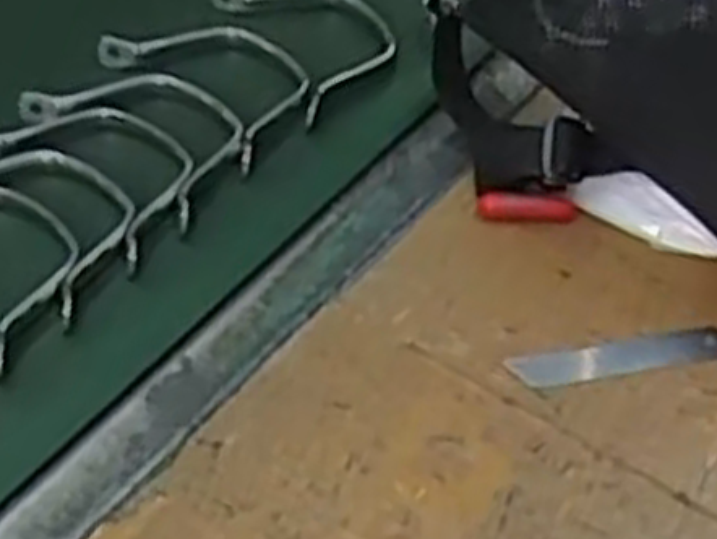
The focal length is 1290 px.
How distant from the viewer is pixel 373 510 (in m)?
0.519

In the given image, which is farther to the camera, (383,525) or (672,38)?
(672,38)

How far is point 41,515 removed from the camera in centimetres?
51.7

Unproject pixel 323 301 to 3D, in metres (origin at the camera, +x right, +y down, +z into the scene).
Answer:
(-0.016, 0.014, 0.591)

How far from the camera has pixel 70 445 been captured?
1.788ft

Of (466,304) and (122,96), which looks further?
(122,96)

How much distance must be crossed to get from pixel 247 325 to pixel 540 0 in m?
0.209

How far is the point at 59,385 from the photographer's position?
1.850 feet

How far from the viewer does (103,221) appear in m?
0.636

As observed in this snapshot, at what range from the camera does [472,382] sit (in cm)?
56.2

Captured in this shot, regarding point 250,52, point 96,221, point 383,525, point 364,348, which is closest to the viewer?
point 383,525

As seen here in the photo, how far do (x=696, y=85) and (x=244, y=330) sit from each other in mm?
227

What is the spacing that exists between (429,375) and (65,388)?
0.158 meters

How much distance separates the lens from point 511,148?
2.103ft

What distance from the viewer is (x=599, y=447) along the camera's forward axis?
0.540 meters

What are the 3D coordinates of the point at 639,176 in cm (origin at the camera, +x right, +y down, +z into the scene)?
(13.2, -4.4, 60.5)

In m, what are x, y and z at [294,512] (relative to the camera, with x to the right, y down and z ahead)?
(-0.026, 0.097, 0.518)

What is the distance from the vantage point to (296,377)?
562 mm

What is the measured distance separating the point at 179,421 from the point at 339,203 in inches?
5.82

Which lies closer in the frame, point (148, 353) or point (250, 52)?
point (148, 353)

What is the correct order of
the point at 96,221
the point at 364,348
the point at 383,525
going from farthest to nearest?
the point at 96,221, the point at 364,348, the point at 383,525

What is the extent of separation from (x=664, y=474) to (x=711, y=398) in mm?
48

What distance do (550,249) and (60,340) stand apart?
0.762 ft
